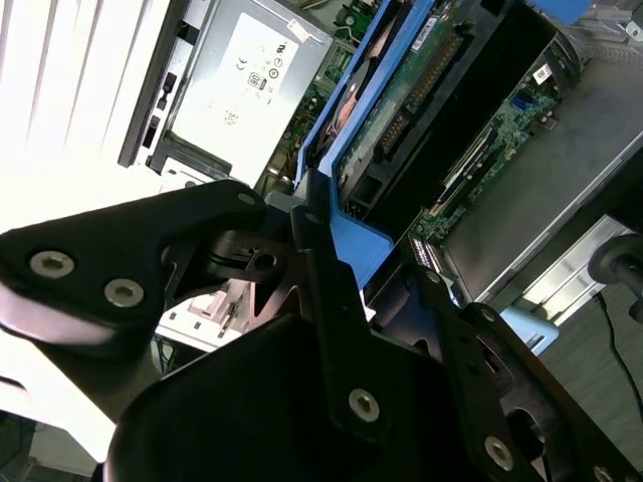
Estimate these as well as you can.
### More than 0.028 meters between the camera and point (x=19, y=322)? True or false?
true

